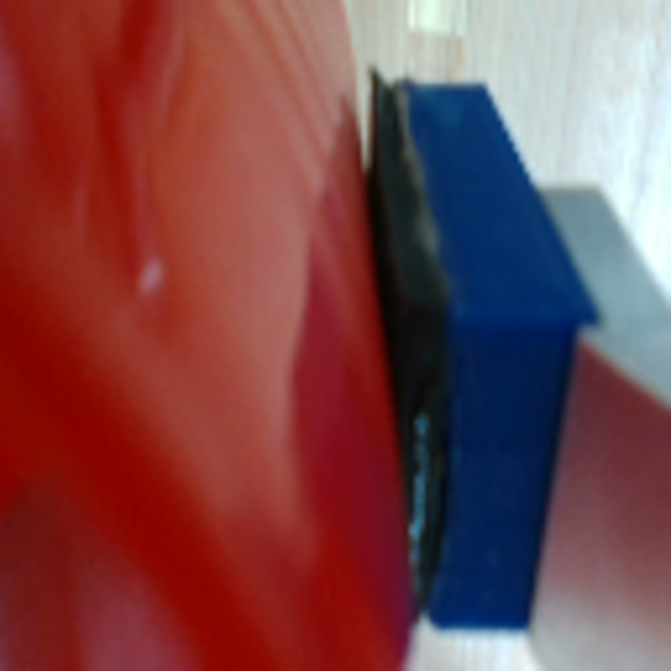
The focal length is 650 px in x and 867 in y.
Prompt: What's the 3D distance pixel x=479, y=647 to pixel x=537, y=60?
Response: About 299 millimetres

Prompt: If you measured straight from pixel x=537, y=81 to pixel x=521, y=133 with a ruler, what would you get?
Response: About 23 millimetres

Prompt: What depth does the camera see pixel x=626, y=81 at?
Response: About 362 millimetres

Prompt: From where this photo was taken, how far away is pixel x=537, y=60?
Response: About 368 millimetres

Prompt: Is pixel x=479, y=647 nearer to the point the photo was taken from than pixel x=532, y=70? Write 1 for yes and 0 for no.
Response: 0

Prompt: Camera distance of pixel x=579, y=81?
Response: About 367 millimetres

